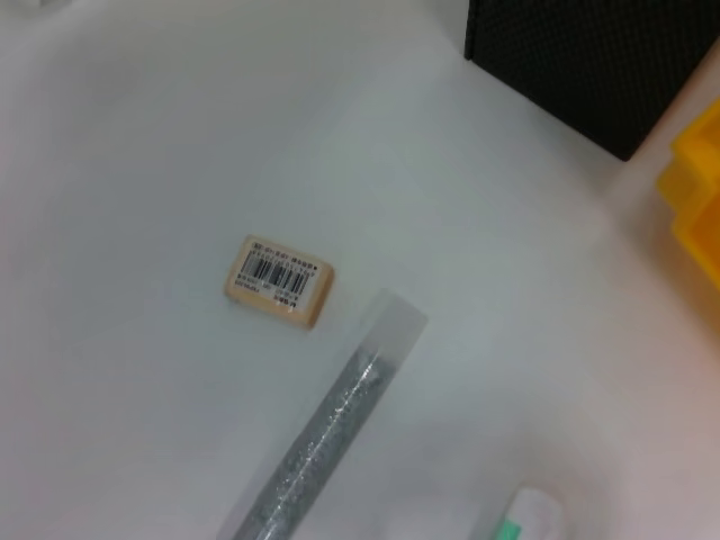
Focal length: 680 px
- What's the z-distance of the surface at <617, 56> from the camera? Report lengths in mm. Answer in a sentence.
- The range from the camera to the surface at <617, 56> is 196 millimetres.
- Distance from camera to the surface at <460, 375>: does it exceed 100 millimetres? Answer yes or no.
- Yes
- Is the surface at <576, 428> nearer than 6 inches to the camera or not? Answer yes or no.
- No
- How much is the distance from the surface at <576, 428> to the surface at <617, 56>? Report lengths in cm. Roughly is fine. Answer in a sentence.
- distance from the surface at <576, 428> to the surface at <617, 56> is roughly 11 centimetres
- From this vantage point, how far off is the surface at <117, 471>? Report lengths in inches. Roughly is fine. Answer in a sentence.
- From the lens, the surface at <117, 471> is about 9 inches away.
